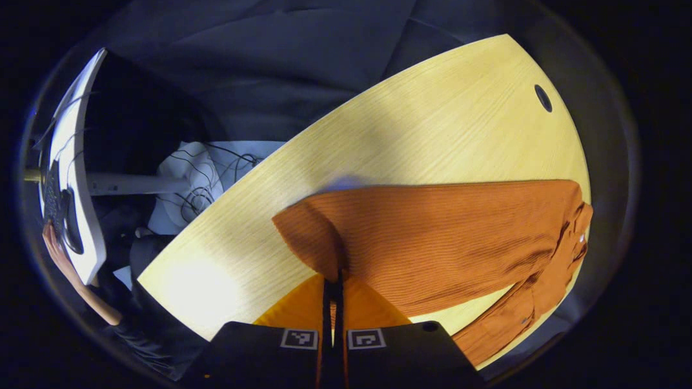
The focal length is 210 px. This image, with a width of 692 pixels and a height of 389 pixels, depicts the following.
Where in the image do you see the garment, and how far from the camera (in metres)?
[442, 238], 0.158 metres

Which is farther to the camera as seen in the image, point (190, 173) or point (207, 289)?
point (190, 173)

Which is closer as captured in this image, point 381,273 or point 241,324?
point 241,324

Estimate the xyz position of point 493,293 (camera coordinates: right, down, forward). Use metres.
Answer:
(0.184, 0.140, 0.178)

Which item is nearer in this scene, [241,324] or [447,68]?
[241,324]

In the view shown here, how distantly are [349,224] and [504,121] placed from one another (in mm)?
210

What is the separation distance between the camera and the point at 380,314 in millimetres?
87

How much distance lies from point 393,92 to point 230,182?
0.96 metres

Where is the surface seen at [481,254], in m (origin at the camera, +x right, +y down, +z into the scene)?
(0.136, 0.069, 0.167)

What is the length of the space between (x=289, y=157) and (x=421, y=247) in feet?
0.42

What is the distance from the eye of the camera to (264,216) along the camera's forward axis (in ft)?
0.46

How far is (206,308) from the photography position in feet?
0.45

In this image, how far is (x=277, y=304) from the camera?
9.4 centimetres

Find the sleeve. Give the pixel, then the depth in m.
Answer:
(319, 238), 0.141 m

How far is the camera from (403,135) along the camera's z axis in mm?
150

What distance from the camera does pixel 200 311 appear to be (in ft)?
0.45

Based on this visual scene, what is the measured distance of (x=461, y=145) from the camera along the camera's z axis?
15.8cm

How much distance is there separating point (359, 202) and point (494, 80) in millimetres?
234

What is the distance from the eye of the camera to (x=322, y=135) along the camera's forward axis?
0.465 feet
